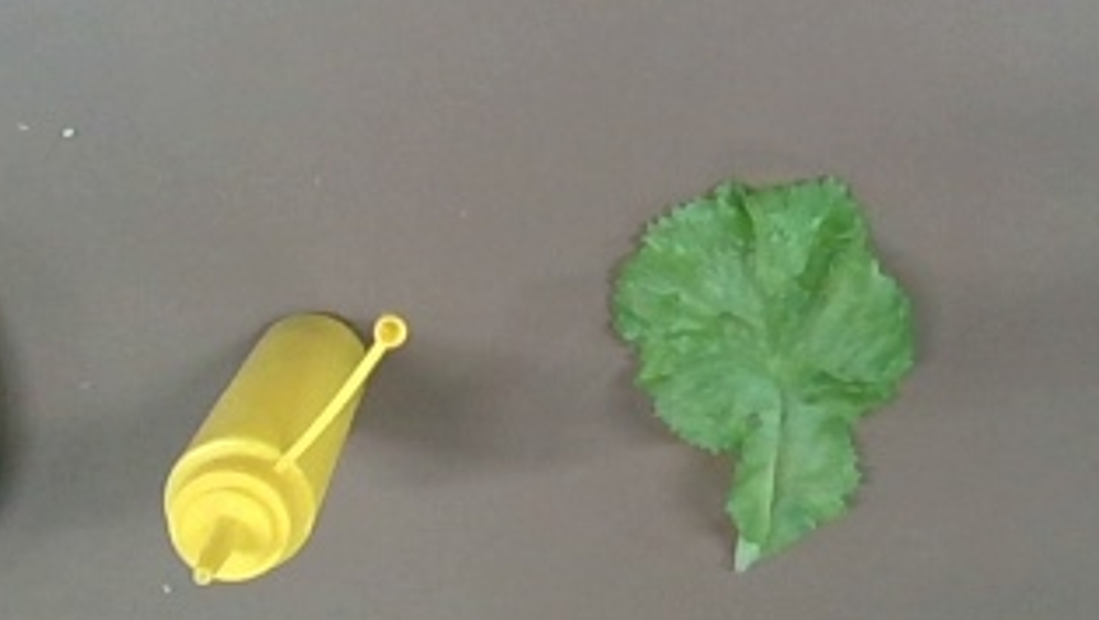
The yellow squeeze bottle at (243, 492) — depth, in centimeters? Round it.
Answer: 42 centimeters
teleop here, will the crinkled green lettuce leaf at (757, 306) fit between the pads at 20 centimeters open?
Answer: Yes
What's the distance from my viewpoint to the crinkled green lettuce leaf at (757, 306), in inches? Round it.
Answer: 22 inches
